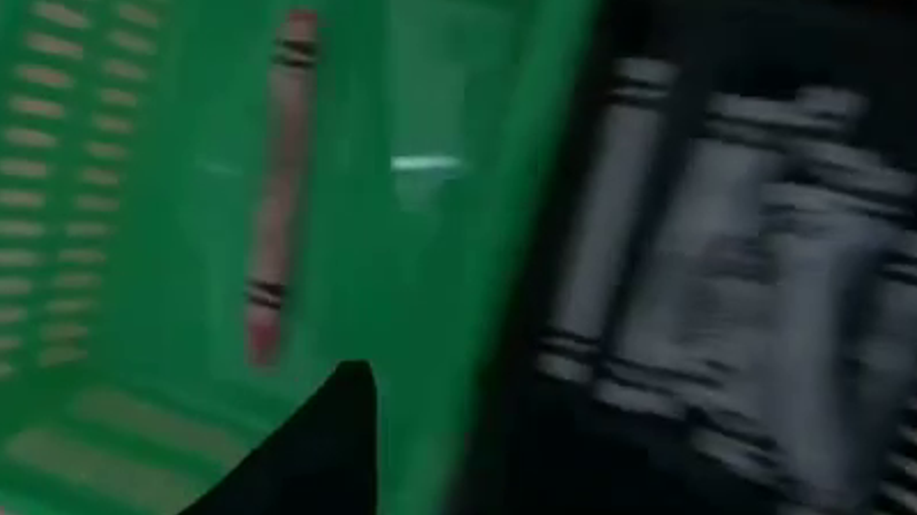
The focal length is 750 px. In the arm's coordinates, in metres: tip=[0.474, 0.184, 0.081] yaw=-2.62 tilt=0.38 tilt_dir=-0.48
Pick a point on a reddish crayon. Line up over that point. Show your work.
Reddish crayon: at (281, 189)
Spot straight below the gripper: (446, 357)
Offset right in the picture ≈ -0.046 m
Offset up in the picture ≈ 0.033 m
Picture right, in the arm's axes = (cos(yaw), sin(yaw)) = (cos(-2.62), sin(-2.62)) = (-0.867, -0.498)
Picture up, in the arm's axes = (-sin(yaw), cos(yaw)) = (0.498, -0.867)
Move = offset right × picture right + offset up × picture up = -0.046 × (-0.867, -0.498) + 0.033 × (0.498, -0.867) = (0.056, -0.006) m
Goal = tip + move = (0.474, 0.184) + (0.056, -0.006) = (0.530, 0.178) m
Length of the move = √(0.056² + (-0.006)²) = 0.056 m
Lined up before the move (within 0.02 m)? 0.056 ≥ 0.02, so no
